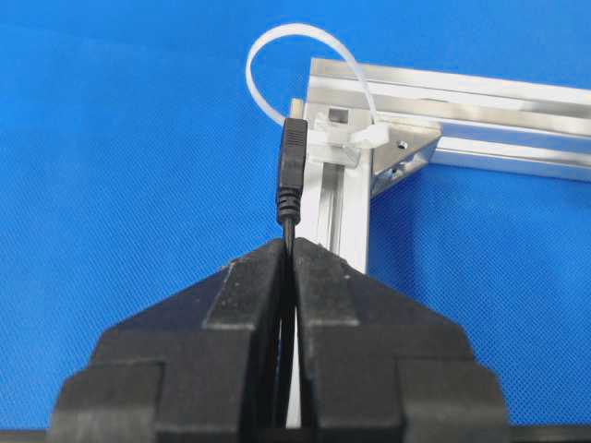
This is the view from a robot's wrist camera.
Query: In this picture, how far from the camera is point (494, 411) (cm)? Answer in a sentence.
Result: Relative to the camera, point (494, 411) sits at a depth of 7.6 centimetres.
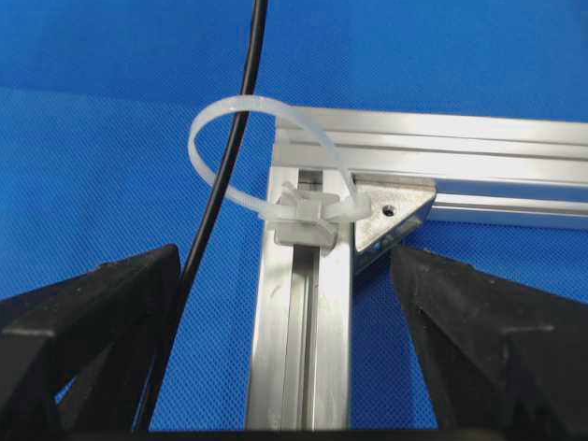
Query: In this picture, how far from the camera is point (472, 383) (cm)? Answer in a sentence.
Result: Relative to the camera, point (472, 383) sits at a depth of 12.1 centimetres.
